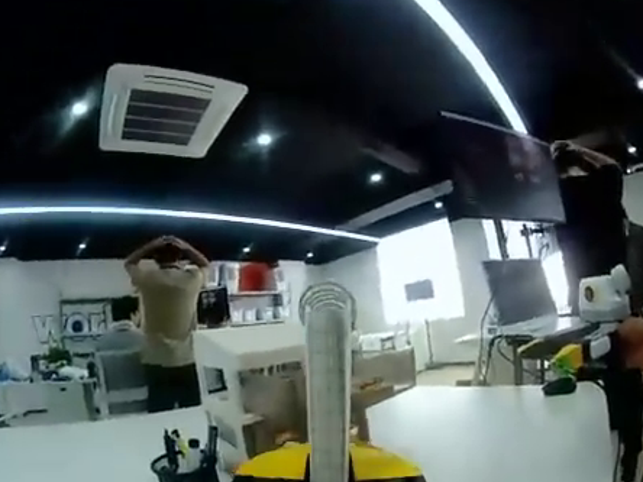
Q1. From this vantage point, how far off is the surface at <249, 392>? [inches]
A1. 13.1 in

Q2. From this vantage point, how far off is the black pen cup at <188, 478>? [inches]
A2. 9.4 in

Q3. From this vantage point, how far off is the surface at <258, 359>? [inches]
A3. 13.8 in

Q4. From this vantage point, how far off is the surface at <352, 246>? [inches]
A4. 236.0 in

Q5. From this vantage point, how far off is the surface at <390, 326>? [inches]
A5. 202.0 in

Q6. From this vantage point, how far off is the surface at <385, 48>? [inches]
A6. 79.6 in

